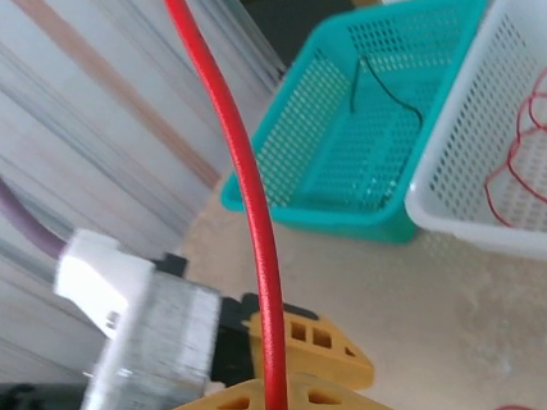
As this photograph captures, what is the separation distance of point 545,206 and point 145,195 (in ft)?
1.99

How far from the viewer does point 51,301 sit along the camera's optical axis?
0.77m

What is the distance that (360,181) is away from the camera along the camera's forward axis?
68.1 centimetres

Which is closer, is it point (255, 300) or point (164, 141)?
point (255, 300)

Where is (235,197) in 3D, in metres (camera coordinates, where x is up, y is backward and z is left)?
(0.009, -0.655, 0.050)

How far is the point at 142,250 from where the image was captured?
869 millimetres

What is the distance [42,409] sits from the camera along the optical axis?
0.20 metres

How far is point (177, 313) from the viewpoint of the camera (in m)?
0.15

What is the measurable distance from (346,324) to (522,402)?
0.20m

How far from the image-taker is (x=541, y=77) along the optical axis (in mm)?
605

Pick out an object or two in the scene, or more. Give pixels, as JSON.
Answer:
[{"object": "black cable", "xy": [382, 85]}]

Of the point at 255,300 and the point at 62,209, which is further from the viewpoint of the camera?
the point at 62,209

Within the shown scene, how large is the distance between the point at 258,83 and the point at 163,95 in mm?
216

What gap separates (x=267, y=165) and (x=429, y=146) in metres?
0.26

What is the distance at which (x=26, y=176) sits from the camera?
722mm

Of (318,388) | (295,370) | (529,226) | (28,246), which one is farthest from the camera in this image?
(28,246)

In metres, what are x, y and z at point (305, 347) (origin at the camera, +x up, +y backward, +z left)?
(-0.065, -0.227, -0.015)

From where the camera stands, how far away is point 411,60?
0.73 meters
